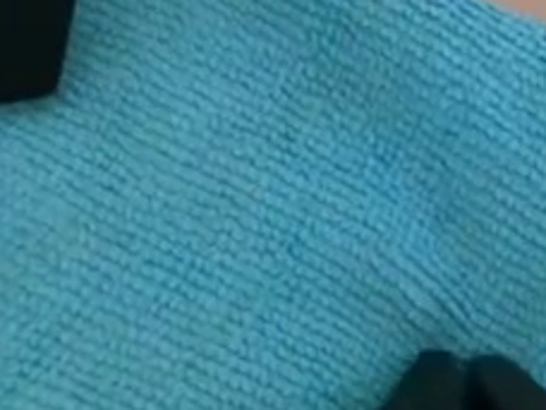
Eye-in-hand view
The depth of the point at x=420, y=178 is 11.3 centimeters.
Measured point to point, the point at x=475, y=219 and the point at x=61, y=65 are 6.2 centimeters apart.
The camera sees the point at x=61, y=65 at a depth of 11.6 centimeters.
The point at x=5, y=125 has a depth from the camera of 11.9 centimeters.
